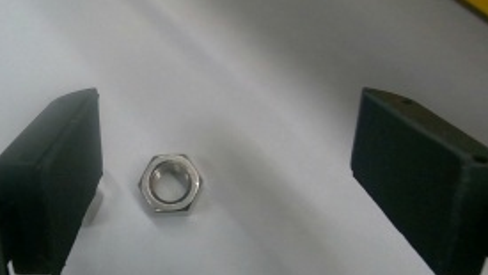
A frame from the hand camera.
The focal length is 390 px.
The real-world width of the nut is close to 2.2 centimeters.
